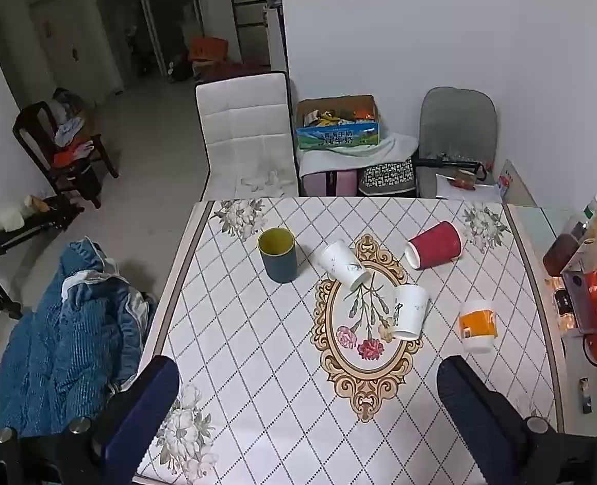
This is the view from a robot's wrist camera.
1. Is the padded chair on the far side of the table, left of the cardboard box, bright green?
No, it's white.
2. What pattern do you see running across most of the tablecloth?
It has a diamond grid of crossing dotted lines.
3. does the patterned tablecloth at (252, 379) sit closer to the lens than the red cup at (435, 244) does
Yes
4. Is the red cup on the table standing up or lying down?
Lying on its side.
